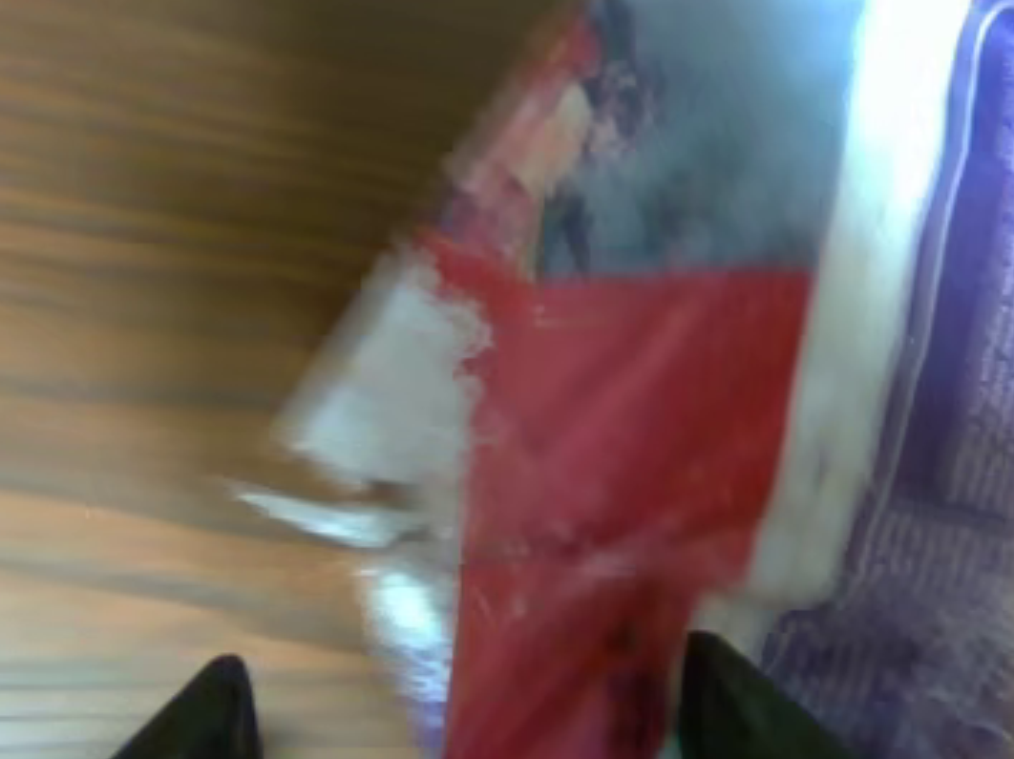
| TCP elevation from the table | 106 millimetres |
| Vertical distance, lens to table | 195 millimetres |
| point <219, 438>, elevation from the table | 0 millimetres |
